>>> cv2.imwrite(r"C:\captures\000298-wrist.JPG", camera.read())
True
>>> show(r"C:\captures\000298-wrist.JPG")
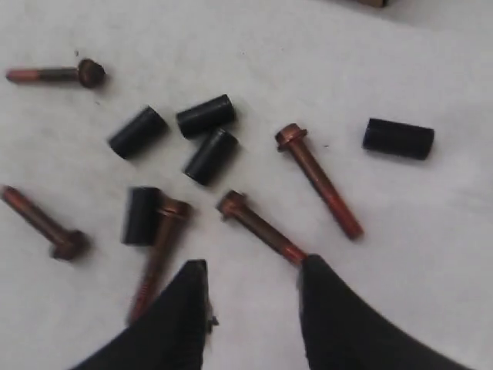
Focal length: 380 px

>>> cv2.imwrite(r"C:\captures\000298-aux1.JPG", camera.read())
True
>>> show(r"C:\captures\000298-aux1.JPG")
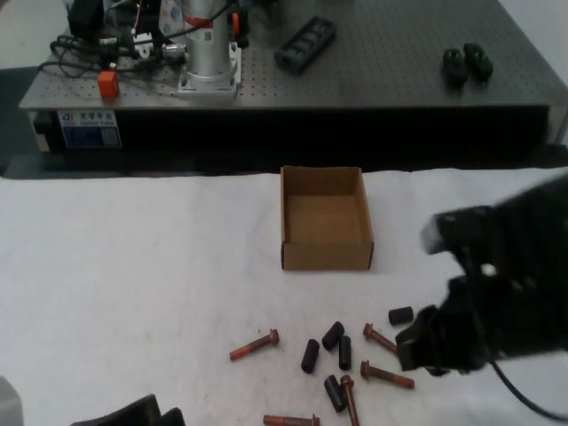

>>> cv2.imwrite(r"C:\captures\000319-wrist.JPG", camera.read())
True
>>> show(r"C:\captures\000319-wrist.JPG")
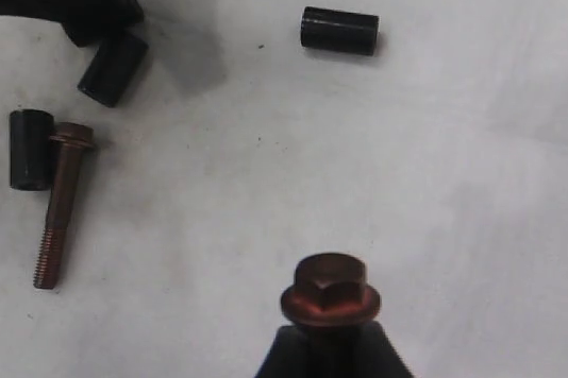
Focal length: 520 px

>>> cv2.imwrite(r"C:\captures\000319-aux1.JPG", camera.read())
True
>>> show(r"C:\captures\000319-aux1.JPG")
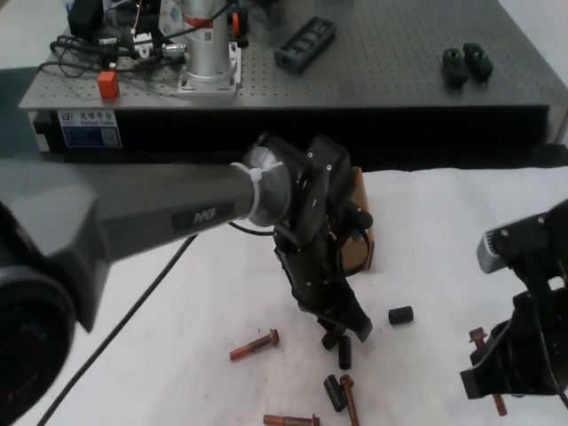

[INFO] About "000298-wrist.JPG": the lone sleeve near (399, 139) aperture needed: 0.7 inches
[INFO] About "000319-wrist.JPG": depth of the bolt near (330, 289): 3.6 inches
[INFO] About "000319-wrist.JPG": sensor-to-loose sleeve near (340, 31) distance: 8.9 inches
